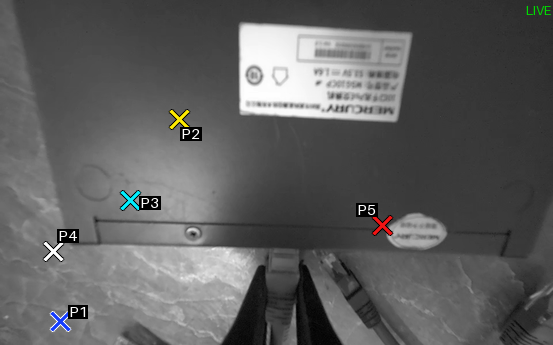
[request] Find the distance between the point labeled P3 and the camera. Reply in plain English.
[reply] About 6.3 cm from the camera.
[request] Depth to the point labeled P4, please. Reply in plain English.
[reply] Roughly 9.7 cm.
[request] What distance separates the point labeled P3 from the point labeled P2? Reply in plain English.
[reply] It comes to 3.0 cm.
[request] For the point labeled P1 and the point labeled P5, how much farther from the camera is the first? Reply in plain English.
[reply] By about 4.2 cm.
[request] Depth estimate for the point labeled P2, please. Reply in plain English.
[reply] Maybe 5.8 cm.
